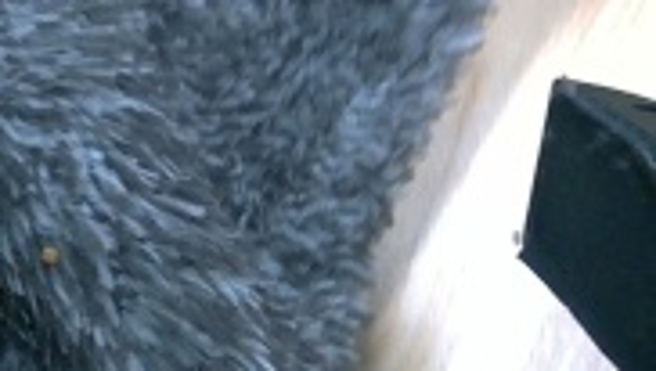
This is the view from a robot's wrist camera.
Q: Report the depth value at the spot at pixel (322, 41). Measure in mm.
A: 119 mm
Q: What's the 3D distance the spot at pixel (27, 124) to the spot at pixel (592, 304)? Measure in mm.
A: 72 mm
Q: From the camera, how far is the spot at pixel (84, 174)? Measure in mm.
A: 99 mm
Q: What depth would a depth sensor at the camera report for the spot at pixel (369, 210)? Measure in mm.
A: 111 mm
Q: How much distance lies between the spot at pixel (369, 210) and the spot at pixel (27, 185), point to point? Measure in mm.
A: 46 mm
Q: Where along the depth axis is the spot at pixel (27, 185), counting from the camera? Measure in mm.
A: 96 mm
